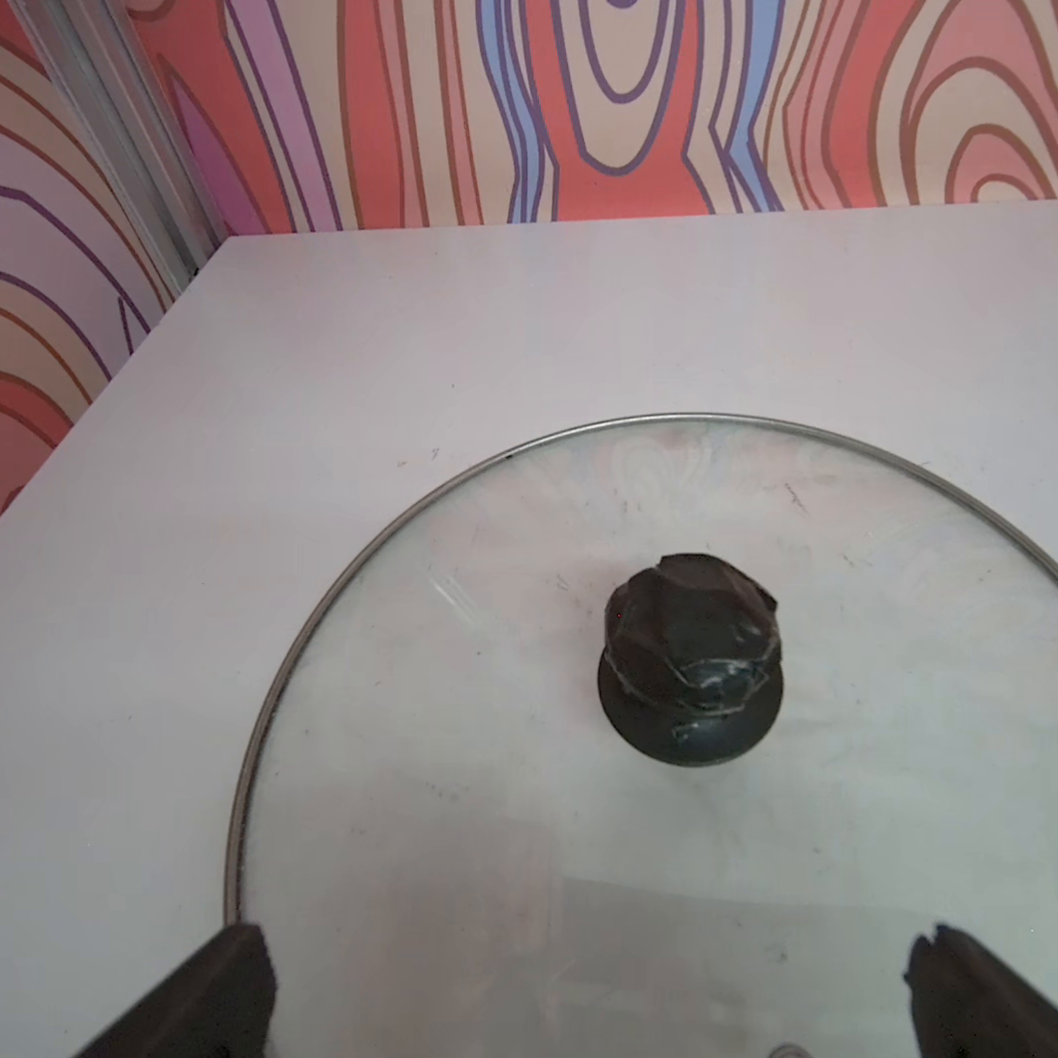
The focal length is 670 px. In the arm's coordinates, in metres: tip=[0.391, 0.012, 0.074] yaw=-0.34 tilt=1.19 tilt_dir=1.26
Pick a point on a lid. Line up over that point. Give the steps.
Lid: pixel (592, 941)
Spot straight below the gripper: (617, 1051)
Gap right in the image ≈ -0.005 m
Gap up in the image ≈ 0.020 m
Image right, in the arm's axes = (cos(yaw), sin(yaw)) = (cos(-0.34), sin(-0.34)) = (0.943, -0.333)
Image up, in the arm's axes = (-sin(yaw), cos(yaw)) = (0.333, 0.943)
Move = gap right × image right + gap up × image up = -0.005 × (0.943, -0.333) + 0.020 × (0.333, 0.943) = (0.002, 0.021) m
New position = tip + move = (0.391, 0.012) + (0.002, 0.021) = (0.393, 0.033) m
Distance to move = √(0.002² + 0.021²) = 0.021 m
Already lined up (within 0.02 m)? 0.021 ≥ 0.02, so no
